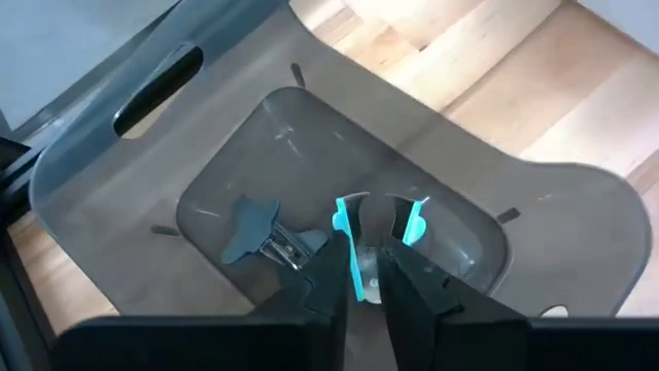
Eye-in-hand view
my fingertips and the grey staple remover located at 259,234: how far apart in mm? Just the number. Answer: 113
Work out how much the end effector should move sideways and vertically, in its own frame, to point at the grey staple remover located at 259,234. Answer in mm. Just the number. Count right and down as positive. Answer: (-56, 42)
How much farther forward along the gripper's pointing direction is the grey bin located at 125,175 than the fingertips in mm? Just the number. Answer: 137
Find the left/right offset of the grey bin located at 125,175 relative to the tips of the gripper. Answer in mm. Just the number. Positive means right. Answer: -165
